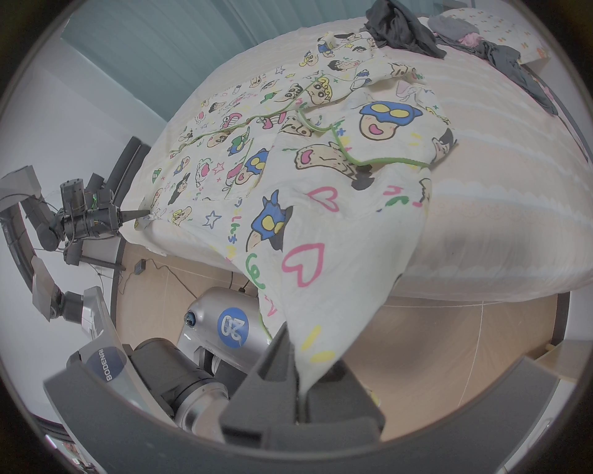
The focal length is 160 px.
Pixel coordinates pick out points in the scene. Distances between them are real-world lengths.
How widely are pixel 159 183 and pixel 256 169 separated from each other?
307mm

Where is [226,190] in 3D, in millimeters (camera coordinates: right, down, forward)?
(-101, -68, 217)

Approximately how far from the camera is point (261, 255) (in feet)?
0.47

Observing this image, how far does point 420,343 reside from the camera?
35.6cm

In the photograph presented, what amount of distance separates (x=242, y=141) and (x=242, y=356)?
0.40 m

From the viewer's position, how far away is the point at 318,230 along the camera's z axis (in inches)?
4.45

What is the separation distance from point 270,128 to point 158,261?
1.18 metres

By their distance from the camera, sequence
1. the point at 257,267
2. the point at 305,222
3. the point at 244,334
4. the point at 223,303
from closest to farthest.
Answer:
the point at 305,222, the point at 257,267, the point at 244,334, the point at 223,303

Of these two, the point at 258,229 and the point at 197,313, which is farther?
the point at 197,313

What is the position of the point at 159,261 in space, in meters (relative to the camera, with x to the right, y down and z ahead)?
(-0.941, 0.167, 0.891)

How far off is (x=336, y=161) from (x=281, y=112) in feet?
0.53

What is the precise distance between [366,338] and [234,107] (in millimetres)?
702

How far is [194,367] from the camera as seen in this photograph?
0.625 feet

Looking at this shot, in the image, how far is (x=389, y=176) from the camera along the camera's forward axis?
11.9 centimetres

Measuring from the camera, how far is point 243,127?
25.6 cm

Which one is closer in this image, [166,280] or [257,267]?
[257,267]

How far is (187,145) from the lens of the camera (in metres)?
0.31

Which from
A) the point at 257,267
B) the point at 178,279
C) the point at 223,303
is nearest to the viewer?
the point at 257,267

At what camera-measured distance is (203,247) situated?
0.21m

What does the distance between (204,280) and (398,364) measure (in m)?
0.82

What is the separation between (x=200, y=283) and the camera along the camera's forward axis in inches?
26.86

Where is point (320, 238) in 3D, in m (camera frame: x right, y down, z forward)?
(0.017, 0.001, 0.112)

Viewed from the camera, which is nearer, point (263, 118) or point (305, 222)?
point (305, 222)
